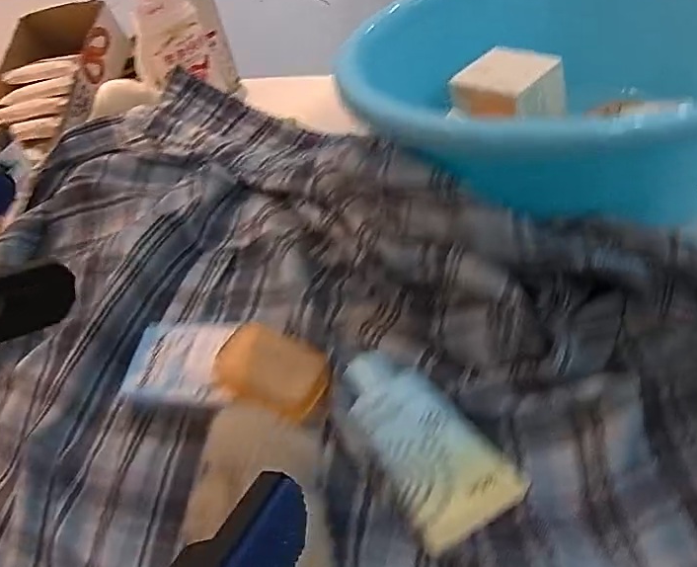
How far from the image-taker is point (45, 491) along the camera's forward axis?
1.085 ft

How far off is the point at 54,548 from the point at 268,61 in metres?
1.12

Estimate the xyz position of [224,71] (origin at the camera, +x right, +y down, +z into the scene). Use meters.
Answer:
(-0.145, -0.228, 0.633)

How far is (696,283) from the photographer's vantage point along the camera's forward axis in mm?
239

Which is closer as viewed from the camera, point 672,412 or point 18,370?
point 672,412

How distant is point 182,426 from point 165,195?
223 mm

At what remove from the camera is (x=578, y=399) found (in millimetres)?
251

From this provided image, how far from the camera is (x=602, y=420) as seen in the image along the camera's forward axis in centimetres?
24.4

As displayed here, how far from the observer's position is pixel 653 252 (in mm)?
249

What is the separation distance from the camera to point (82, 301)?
0.41m

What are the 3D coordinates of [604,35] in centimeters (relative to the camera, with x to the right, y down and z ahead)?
(18.6, -19.6, 41.1)

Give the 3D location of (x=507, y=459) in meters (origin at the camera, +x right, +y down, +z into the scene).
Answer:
(0.069, 0.079, 0.257)

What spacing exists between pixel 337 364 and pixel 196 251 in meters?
0.18

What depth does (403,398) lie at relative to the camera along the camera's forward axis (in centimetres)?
27.9

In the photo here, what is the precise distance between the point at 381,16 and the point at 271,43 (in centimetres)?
91.8

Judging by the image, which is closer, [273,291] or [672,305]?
[672,305]

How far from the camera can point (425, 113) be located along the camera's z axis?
27.0cm

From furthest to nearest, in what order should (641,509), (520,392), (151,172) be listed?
(151,172) > (520,392) > (641,509)

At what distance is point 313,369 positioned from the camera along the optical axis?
0.31 metres

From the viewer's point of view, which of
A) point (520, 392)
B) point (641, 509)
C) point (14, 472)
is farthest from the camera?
point (14, 472)

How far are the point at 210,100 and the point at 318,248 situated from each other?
0.23 meters

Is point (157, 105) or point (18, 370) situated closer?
point (18, 370)

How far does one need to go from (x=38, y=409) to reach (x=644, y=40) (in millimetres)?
491
